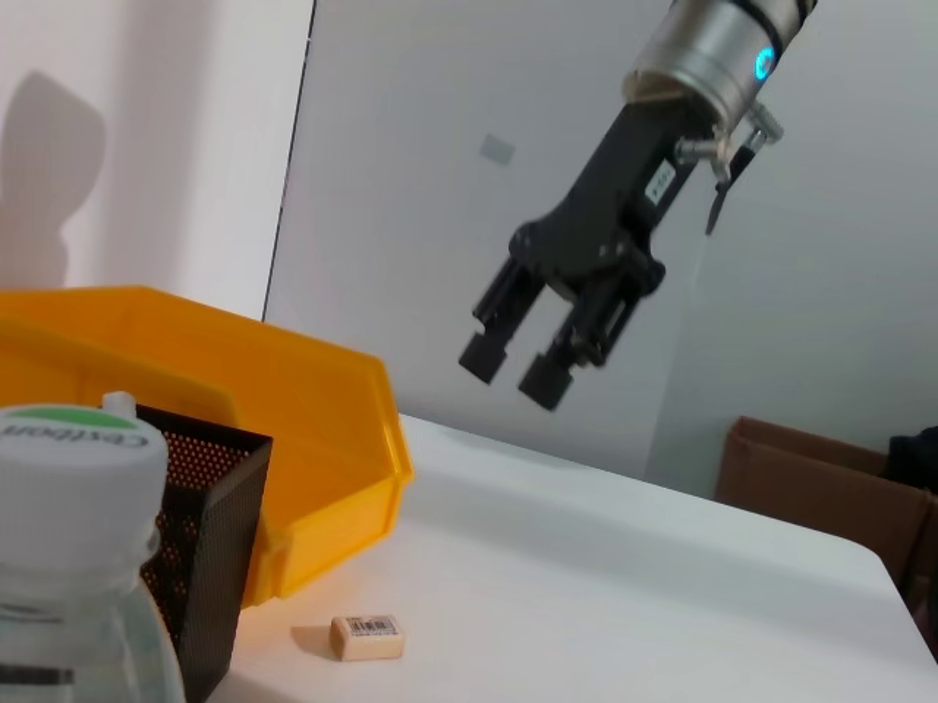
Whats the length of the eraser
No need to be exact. 34mm.
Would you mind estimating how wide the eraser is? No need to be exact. 20mm.
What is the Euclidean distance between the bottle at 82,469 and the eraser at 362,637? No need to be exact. 308mm.
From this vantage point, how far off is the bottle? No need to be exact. 137mm.
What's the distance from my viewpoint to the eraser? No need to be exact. 422mm.
